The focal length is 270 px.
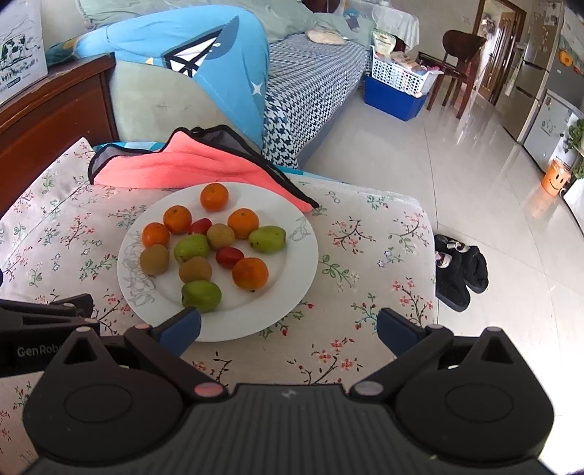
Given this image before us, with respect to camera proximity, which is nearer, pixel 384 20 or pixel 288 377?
pixel 288 377

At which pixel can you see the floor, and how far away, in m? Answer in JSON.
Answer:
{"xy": [485, 175], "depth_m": 1.211}

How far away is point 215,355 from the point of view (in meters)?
0.207

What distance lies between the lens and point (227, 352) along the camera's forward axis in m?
0.211

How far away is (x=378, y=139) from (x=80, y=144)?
1268 millimetres

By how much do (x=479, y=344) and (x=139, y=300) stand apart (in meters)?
0.246

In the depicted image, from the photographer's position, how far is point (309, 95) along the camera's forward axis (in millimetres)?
646

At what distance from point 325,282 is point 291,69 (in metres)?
0.670

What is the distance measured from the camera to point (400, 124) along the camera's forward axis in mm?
1436

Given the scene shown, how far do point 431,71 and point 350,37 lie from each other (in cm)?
55.6

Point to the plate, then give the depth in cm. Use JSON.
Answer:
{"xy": [292, 278], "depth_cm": 25.2}

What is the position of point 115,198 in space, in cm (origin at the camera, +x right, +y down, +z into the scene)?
(-24.3, -6.6, 32.4)

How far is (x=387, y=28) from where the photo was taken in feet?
5.084

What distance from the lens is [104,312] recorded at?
214 mm

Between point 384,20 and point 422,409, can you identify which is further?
point 384,20

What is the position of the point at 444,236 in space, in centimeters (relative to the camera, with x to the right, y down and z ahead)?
(48.5, -2.7, 74.4)

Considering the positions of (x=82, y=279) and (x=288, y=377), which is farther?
(x=82, y=279)

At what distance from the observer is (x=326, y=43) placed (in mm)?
1168

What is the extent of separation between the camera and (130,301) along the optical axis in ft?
0.696
